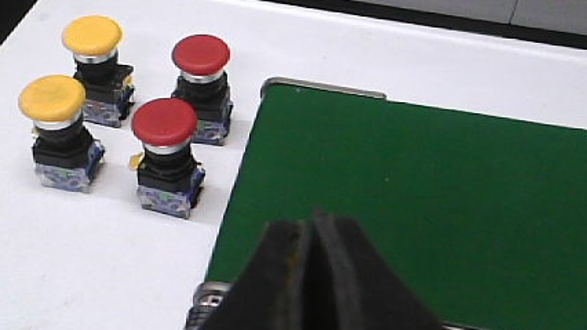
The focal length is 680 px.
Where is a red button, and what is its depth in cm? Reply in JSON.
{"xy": [200, 54], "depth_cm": 44.6}
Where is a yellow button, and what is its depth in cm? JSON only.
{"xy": [53, 97], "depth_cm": 40.7}
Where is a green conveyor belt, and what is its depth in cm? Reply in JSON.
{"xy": [586, 240], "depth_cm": 36.3}
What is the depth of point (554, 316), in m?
0.330
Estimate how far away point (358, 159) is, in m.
0.397
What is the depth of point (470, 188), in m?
0.385
